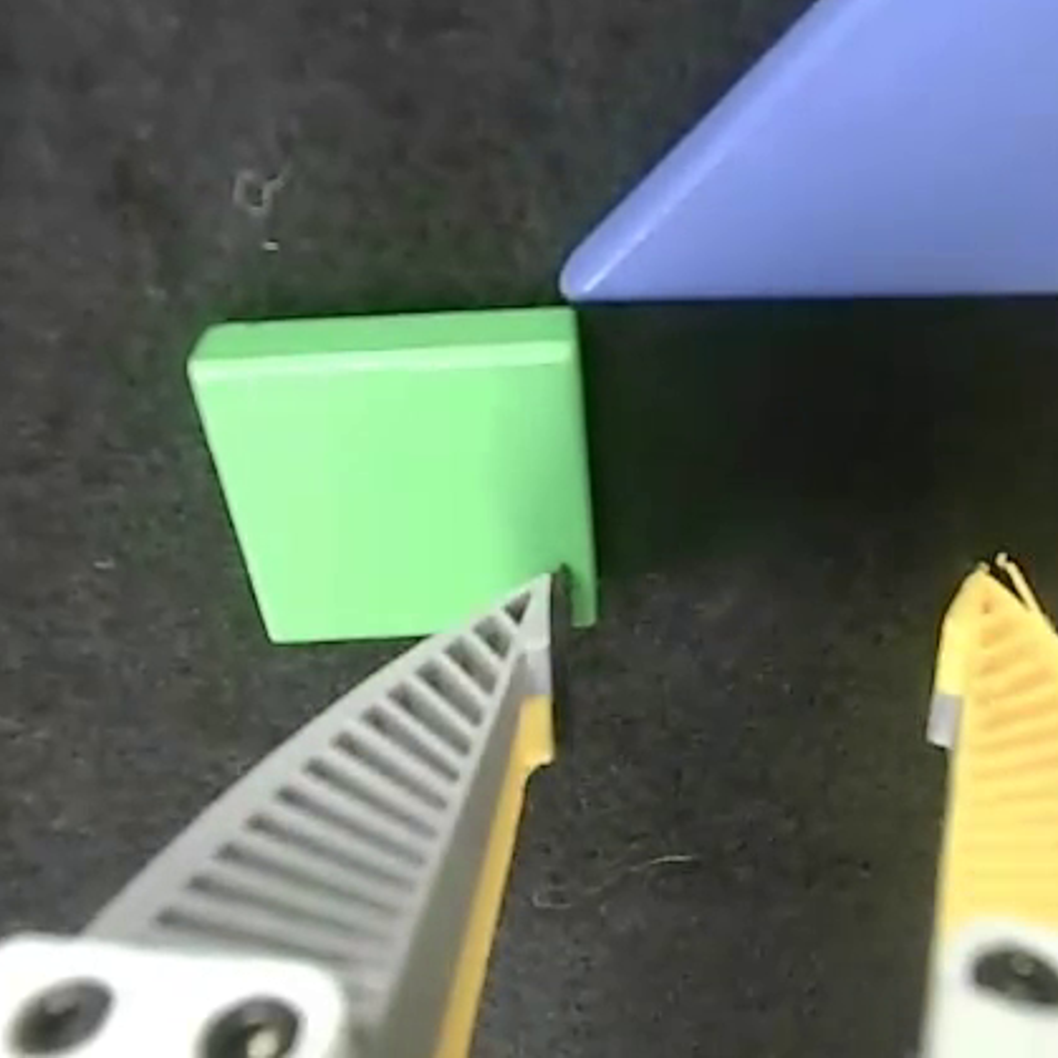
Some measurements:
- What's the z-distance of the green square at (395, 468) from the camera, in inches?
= 4.3
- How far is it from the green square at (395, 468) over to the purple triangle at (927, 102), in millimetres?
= 58
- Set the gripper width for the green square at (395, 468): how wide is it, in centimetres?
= 3.6
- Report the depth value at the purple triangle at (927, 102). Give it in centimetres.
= 9.1
